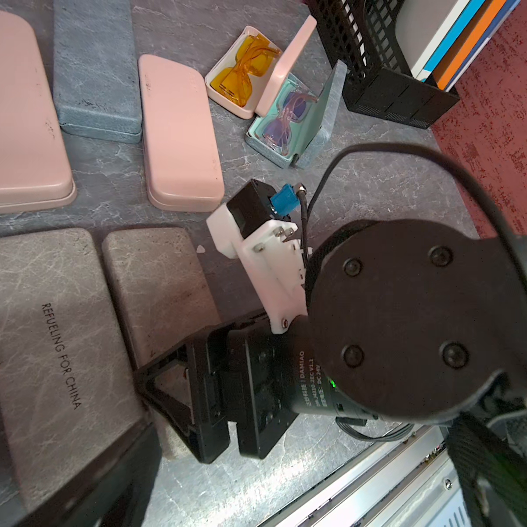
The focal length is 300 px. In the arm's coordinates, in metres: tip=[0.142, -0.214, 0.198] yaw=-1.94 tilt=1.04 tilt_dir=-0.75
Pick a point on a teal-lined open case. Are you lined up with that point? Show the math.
Teal-lined open case: at (289, 123)
Where the gripper would land if lowered straight down: (221, 424)
Offset right in the picture: about 0.086 m
Offset up in the picture: about 0.363 m
Picture right, in the arm's axes = (cos(yaw), sin(yaw)) = (cos(-1.94), sin(-1.94)) = (-0.361, -0.933)
Picture up, in the arm's axes = (-sin(yaw), cos(yaw)) = (0.933, -0.361)
Move = offset right * picture right + offset up * picture up = 0.086 * (-0.361, -0.933) + 0.363 * (0.933, -0.361) = (0.308, -0.211) m
Goal = tip + move = (0.142, -0.214) + (0.308, -0.211) = (0.450, -0.425) m
Length of the move = sqrt(0.308^2 + (-0.211)^2) = 0.373 m
Lined up (within 0.02 m)? 0.373 >= 0.02, so no
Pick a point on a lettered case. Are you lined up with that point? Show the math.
Lettered case: at (38, 328)
Where the gripper would land if lowered straight down: (221, 424)
Offset right in the picture: about -0.102 m
Offset up in the picture: about 0.052 m
Picture right, in the arm's axes = (cos(yaw), sin(yaw)) = (cos(-1.94), sin(-1.94)) = (-0.361, -0.933)
Picture up, in the arm's axes = (-sin(yaw), cos(yaw)) = (0.933, -0.361)
Move = offset right * picture right + offset up * picture up = -0.102 * (-0.361, -0.933) + 0.052 * (0.933, -0.361) = (0.085, 0.076) m
Goal = tip + move = (0.142, -0.214) + (0.085, 0.076) = (0.227, -0.138) m
Length of the move = sqrt(0.085^2 + 0.076^2) = 0.114 m
Lined up (within 0.02 m)? 0.114 >= 0.02, so no
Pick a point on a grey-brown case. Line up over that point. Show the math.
Grey-brown case: at (157, 283)
Where the gripper would land if lowered straight down: (221, 424)
Offset right in the picture: about -0.040 m
Offset up in the picture: about 0.093 m
Picture right, in the arm's axes = (cos(yaw), sin(yaw)) = (cos(-1.94), sin(-1.94)) = (-0.361, -0.933)
Picture up, in the arm's axes = (-sin(yaw), cos(yaw)) = (0.933, -0.361)
Move = offset right * picture right + offset up * picture up = -0.040 * (-0.361, -0.933) + 0.093 * (0.933, -0.361) = (0.101, 0.004) m
Goal = tip + move = (0.142, -0.214) + (0.101, 0.004) = (0.243, -0.210) m
Length of the move = sqrt(0.101^2 + 0.004^2) = 0.101 m
Lined up before the move (within 0.02 m)? 0.101 >= 0.02, so no
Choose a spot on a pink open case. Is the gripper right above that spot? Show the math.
Pink open case: at (248, 76)
Where the gripper would land if lowered straight down: (221, 424)
Offset right in the picture: about 0.017 m
Offset up in the picture: about 0.397 m
Picture right, in the arm's axes = (cos(yaw), sin(yaw)) = (cos(-1.94), sin(-1.94)) = (-0.361, -0.933)
Picture up, in the arm's axes = (-sin(yaw), cos(yaw)) = (0.933, -0.361)
Move = offset right * picture right + offset up * picture up = 0.017 * (-0.361, -0.933) + 0.397 * (0.933, -0.361) = (0.364, -0.159) m
Goal = tip + move = (0.142, -0.214) + (0.364, -0.159) = (0.506, -0.373) m
Length of the move = sqrt(0.364^2 + (-0.159)^2) = 0.397 m
Lined up (within 0.02 m)? 0.397 >= 0.02, so no
